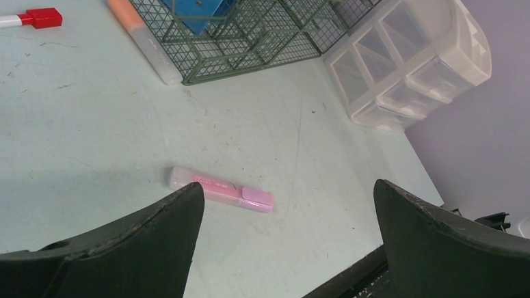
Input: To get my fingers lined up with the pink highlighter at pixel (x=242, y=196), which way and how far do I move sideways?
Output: 0.050 m left
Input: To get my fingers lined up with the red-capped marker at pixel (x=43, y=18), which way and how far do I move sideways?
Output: 0.228 m left
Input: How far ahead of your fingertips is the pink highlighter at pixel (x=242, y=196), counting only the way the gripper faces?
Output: 0.083 m
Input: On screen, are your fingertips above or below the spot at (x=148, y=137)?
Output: below
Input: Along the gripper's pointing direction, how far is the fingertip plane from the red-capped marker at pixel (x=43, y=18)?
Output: 0.188 m
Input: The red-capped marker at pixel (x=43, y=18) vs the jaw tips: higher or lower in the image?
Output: higher
